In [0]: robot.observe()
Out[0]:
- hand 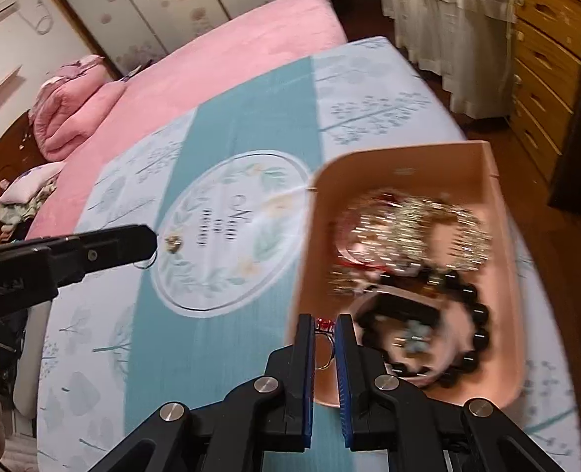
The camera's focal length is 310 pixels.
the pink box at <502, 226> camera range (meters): 0.148
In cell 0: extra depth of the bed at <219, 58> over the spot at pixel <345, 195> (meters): 0.874
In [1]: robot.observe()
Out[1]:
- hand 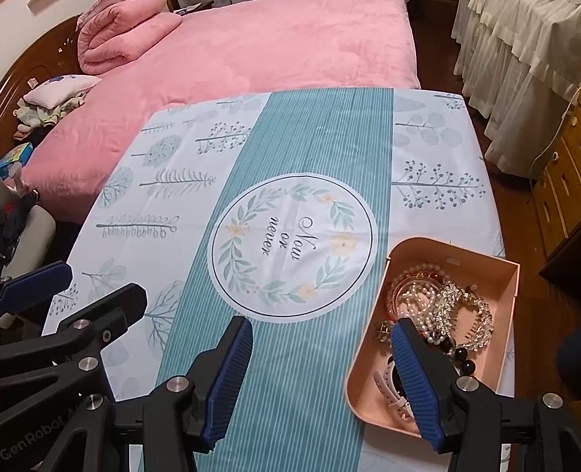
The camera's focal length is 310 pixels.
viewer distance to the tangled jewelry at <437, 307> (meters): 0.255
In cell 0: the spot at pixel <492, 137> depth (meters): 0.996
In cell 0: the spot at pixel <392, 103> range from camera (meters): 0.314
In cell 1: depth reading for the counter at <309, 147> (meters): 0.439
